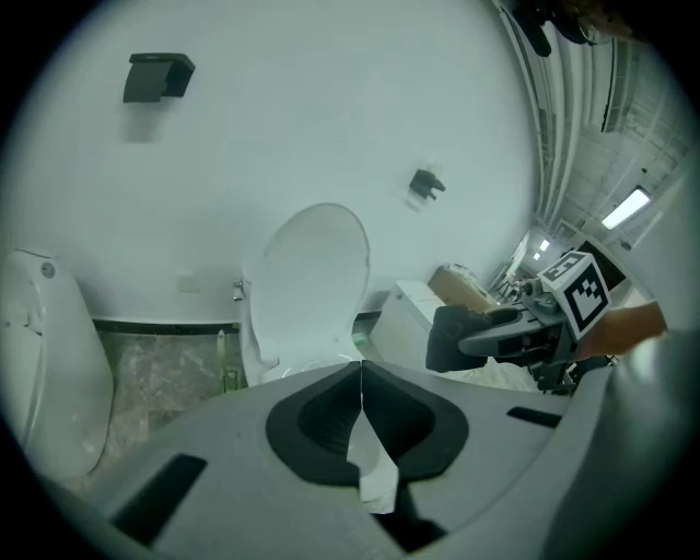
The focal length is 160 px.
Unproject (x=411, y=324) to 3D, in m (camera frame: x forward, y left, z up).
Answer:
(0.921, -0.330, -0.257)

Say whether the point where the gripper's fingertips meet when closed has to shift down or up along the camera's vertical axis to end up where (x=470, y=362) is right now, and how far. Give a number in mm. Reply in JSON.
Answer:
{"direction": "down", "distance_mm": 51}

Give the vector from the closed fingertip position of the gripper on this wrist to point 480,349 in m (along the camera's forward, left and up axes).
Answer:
(0.045, -0.135, -0.026)

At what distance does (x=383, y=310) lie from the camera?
43.48 inches

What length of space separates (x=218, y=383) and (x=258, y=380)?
17.79 inches

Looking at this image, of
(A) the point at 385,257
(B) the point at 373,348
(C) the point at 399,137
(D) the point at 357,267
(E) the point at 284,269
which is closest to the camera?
(E) the point at 284,269

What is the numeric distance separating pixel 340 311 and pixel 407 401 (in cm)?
49.0

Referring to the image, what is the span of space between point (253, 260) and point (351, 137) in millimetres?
561

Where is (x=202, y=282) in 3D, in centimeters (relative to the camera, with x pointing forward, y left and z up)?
(55.4, 64.5, -0.9)

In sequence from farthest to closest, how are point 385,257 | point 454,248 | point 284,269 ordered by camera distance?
point 454,248
point 385,257
point 284,269

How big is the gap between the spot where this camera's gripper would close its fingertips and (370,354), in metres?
1.106

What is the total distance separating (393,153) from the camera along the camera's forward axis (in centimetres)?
61.7

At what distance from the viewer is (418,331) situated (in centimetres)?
88.6

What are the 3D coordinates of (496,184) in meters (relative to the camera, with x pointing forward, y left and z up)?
(1.138, -1.318, 0.905)

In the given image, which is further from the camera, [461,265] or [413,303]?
[461,265]

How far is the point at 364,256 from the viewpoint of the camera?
1.616ft

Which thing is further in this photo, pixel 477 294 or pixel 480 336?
pixel 477 294

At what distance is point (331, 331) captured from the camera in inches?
22.35

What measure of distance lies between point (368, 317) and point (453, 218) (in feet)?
3.482

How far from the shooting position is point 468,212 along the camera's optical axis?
1.182 m

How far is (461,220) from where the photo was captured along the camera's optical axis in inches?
46.94

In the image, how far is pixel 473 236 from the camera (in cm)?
148.6

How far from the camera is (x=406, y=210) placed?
86.5 cm

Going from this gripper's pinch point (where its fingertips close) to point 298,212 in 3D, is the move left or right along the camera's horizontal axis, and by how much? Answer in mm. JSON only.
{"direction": "left", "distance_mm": 130}

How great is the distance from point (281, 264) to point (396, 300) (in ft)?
2.628

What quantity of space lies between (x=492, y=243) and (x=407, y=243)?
1.905m

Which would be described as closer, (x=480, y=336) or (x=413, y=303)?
(x=480, y=336)
